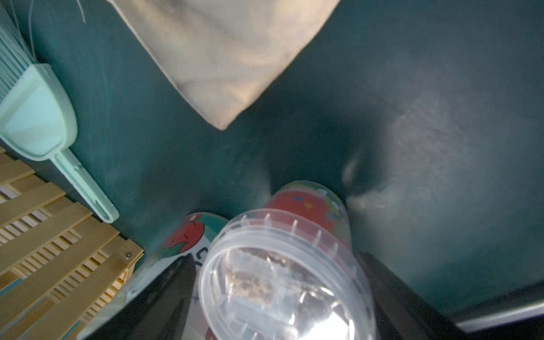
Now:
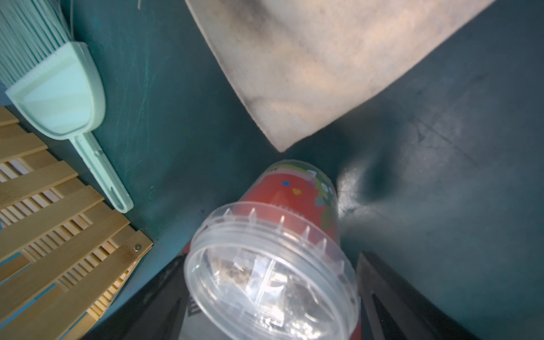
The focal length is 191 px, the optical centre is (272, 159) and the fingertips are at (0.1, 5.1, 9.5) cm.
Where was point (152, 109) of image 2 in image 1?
[116, 116]
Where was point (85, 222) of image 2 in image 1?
[75, 236]
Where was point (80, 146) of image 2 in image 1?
[61, 164]
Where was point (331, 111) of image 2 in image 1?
[255, 82]
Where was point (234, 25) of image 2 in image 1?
[161, 20]
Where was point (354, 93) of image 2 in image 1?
[272, 62]
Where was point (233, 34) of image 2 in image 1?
[162, 29]
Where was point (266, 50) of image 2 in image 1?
[191, 37]
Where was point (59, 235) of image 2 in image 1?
[48, 251]
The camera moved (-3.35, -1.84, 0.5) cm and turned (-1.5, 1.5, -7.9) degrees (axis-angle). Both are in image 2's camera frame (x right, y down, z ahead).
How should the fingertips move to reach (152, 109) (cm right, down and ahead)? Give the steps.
In image 1: (116, 116)
Lens distortion: small
Without the rotation = (116, 116) rotated by (1.5, -1.5, 7.9) degrees = (114, 88)
Disparity in x = 114 - 152 = -38 px
Pixels from centre = 114 - 272 = -158 px
Depth = (focal length · move right - pixels from centre · move ahead) / disparity = (191 · (-3.35) - (-158) · 0.5) / (-38) = (-639.85 - (-79)) / (-38) = -560.85 / (-38) = 14.8 cm
Right of the camera ≈ -9.4 cm
Down from the camera ≈ -3.6 cm
From the fingertips = (right, down, depth) - fingertips = (-9.4, -3.6, 14.8) - (0.1, 5.1, 9.5) = (-9.5, -8.7, 5.3) cm
Between the fingers? no
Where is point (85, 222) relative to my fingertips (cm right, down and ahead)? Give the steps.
In image 1: (75, 236)
Lens distortion: small
Without the rotation = (75, 236) rotated by (1.5, -1.5, 7.9) degrees = (57, 204)
Disparity in x = 57 - 85 = -28 px
Pixels from centre = 57 - 272 = -215 px
Depth = (focal length · move right - pixels from centre · move ahead) / disparity = (191 · (-3.35) - (-215) · 0.5) / (-28) = (-639.85 - (-107.5)) / (-28) = -532.35 / (-28) = 19.0 cm
Right of the camera ≈ -18.7 cm
Down from the camera ≈ 5.9 cm
From the fingertips = (right, down, depth) - fingertips = (-18.7, 5.9, 19.0) - (0.1, 5.1, 9.5) = (-18.8, 0.8, 9.5) cm
Between the fingers? no
